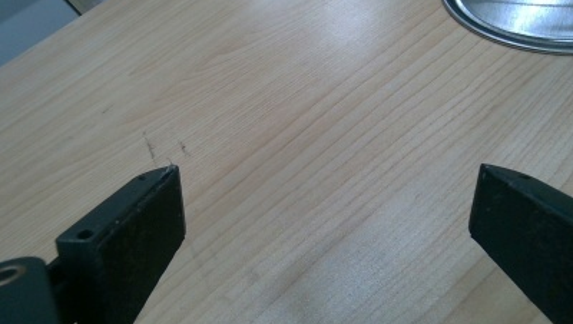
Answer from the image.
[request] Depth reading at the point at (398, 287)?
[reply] 12.8 cm.
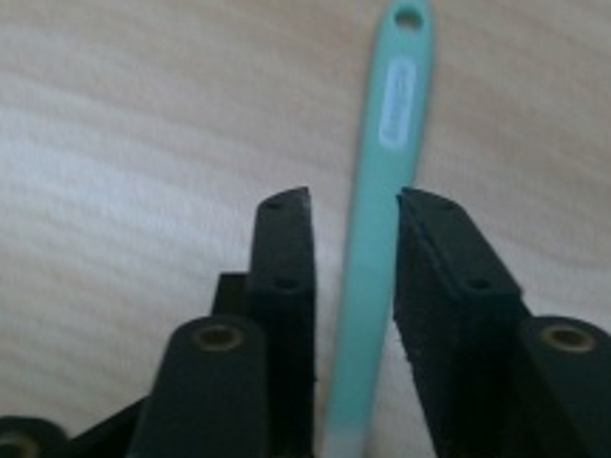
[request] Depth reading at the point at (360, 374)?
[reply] 14.1 cm.
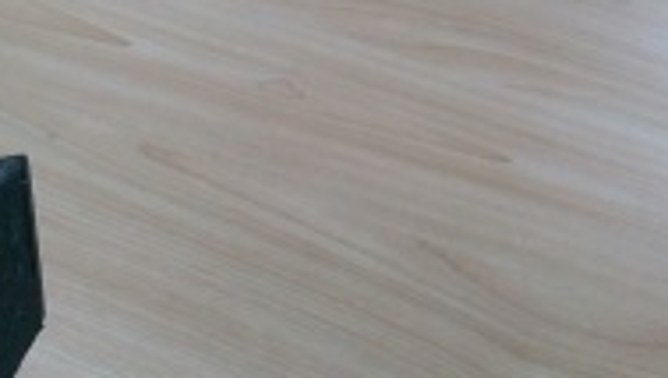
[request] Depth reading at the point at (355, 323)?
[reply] 26.9 cm.
